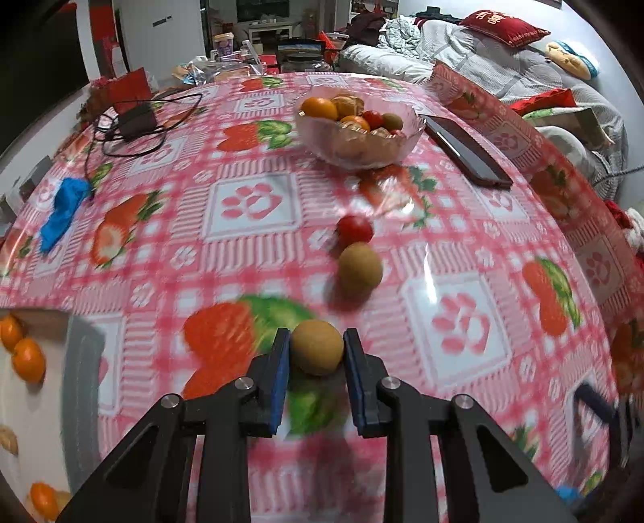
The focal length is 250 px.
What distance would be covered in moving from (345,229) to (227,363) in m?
0.103

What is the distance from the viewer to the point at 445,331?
0.422 feet

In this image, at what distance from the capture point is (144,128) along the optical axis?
26.6cm

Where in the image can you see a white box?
[48,402]

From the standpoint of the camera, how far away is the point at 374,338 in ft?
0.418

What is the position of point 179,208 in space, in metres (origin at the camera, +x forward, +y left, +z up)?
(0.176, 0.112, 0.054)

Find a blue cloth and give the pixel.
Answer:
[60, 213]

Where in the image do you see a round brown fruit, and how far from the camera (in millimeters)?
[317,352], 99 millimeters

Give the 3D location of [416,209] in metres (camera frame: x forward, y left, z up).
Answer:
(0.181, -0.080, 0.052)

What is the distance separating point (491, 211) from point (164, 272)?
283 mm

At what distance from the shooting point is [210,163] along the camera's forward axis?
209mm

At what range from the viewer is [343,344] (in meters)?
0.106

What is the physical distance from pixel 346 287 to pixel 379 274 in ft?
0.066

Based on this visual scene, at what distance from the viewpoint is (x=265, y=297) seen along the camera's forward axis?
13.9 cm

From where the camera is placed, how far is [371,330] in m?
0.130

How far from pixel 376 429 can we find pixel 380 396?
0.040 ft

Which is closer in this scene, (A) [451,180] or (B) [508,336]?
(B) [508,336]

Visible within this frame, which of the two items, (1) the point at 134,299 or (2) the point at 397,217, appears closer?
(1) the point at 134,299

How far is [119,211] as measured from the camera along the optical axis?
0.178 m

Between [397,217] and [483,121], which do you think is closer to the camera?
[397,217]

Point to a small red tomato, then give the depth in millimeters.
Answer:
[354, 229], 146 millimeters
